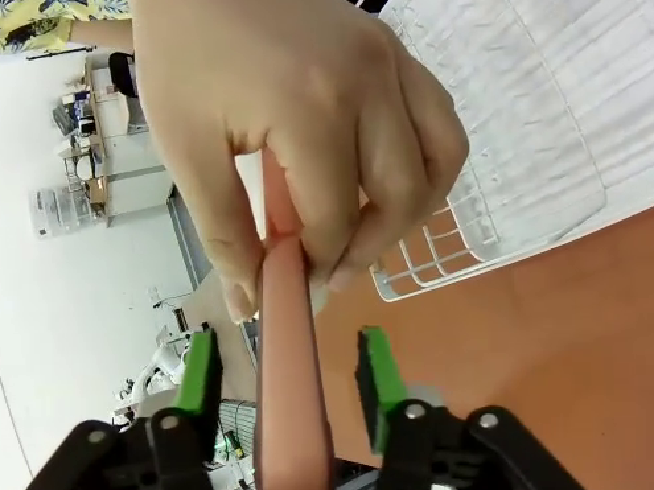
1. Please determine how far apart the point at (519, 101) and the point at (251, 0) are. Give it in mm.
Approximately 354 millimetres.
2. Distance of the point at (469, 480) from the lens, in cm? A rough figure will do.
Approximately 11 centimetres.
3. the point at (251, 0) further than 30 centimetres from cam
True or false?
False.
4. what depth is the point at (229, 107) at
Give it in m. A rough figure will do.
Approximately 0.15 metres.
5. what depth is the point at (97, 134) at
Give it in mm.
Approximately 4203 millimetres.
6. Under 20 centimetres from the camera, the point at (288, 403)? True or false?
True.
